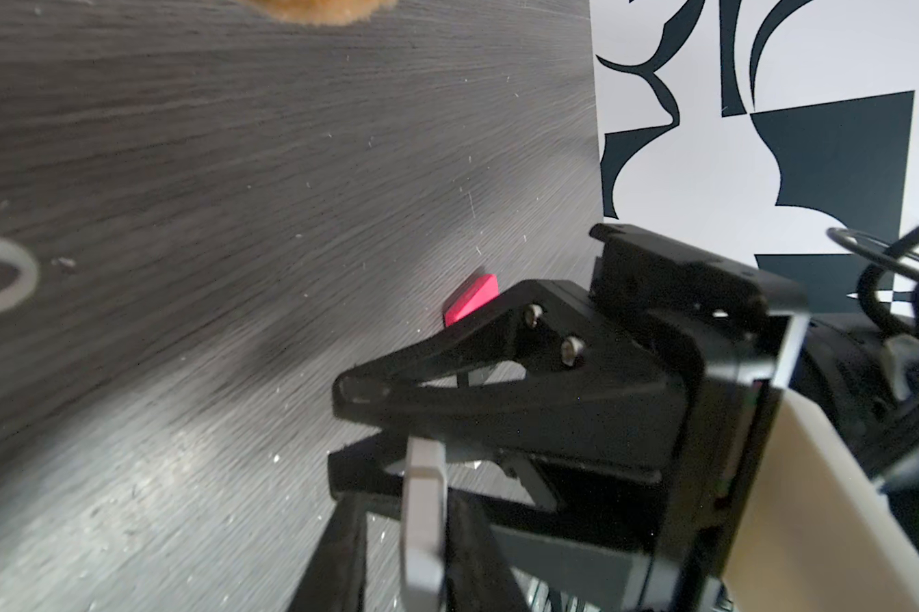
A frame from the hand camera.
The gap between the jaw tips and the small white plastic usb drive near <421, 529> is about 1.4 centimetres.
